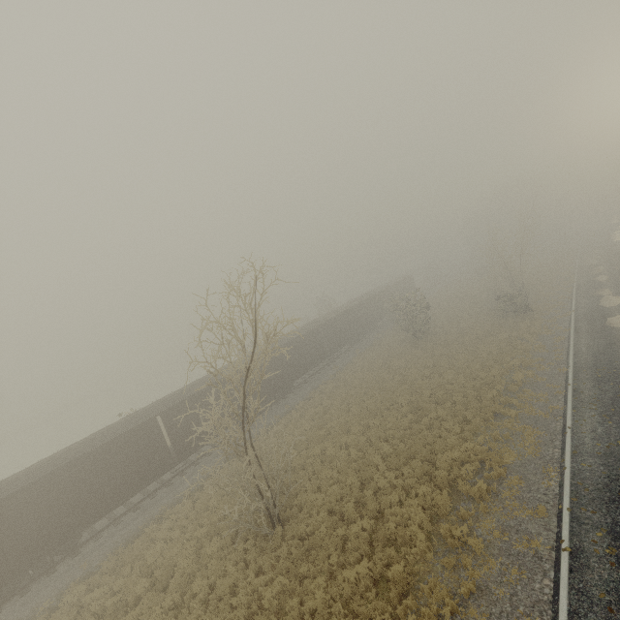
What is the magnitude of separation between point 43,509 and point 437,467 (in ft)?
63.7

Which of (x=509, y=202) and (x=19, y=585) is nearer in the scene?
(x=19, y=585)

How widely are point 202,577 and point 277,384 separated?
15308 mm

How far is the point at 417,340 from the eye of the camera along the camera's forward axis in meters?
33.5

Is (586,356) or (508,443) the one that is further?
(586,356)

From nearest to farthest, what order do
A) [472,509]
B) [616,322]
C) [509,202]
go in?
[472,509] → [616,322] → [509,202]

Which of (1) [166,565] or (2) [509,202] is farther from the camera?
(2) [509,202]

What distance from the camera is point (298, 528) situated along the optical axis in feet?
44.7

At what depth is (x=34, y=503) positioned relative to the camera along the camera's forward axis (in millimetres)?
15102

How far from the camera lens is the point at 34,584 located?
15.2 m

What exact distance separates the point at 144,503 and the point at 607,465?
23.4 meters

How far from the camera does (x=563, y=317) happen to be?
27.1m

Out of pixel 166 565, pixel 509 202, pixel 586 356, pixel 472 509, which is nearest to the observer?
pixel 472 509

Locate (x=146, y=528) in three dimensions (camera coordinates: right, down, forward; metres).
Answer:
(-8.82, 11.80, 16.75)

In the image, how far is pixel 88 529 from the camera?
59.6 ft

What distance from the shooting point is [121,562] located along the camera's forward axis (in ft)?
49.3

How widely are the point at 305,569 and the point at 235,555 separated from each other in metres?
3.45

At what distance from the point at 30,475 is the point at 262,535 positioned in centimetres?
1218

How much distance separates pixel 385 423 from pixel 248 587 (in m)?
10.9

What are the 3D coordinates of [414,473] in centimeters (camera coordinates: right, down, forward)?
(491, 769, 1460)

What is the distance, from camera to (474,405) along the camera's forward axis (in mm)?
18453
